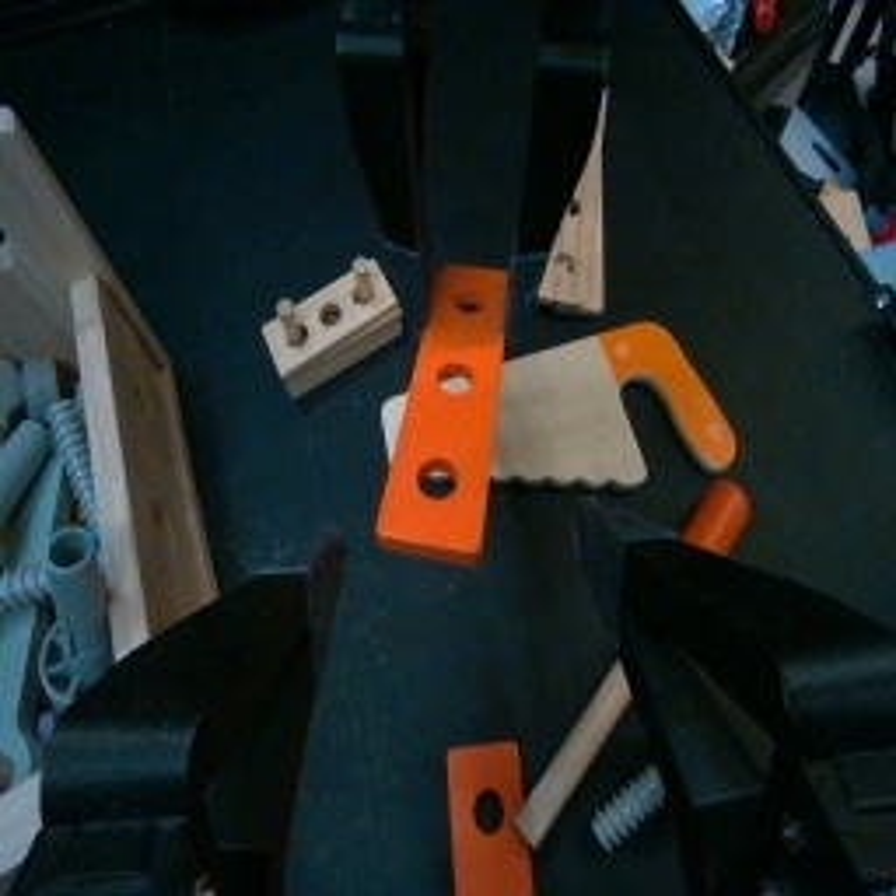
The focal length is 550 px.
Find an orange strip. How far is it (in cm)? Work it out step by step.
Location: (488, 862)
Edges: (453, 824), (513, 818)
Span in the image = sqrt((513 - 453)**2 + (824 - 818)**2) = 60 px
Real span ~ 2.4 cm
Distance = focal length * real span / span in the image = 550 * 2.4 / 60 = 22.0 cm
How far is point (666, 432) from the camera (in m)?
0.304
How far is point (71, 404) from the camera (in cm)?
23.7
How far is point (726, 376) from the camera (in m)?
0.318
